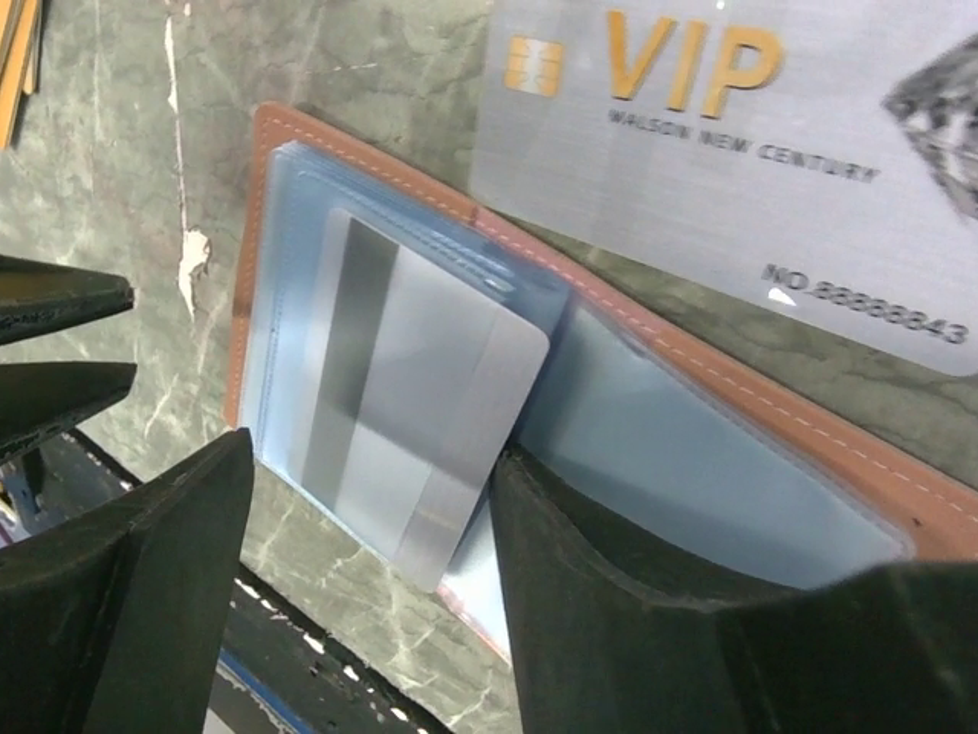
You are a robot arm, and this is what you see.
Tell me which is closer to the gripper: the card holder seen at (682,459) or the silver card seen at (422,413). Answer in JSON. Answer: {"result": "silver card"}
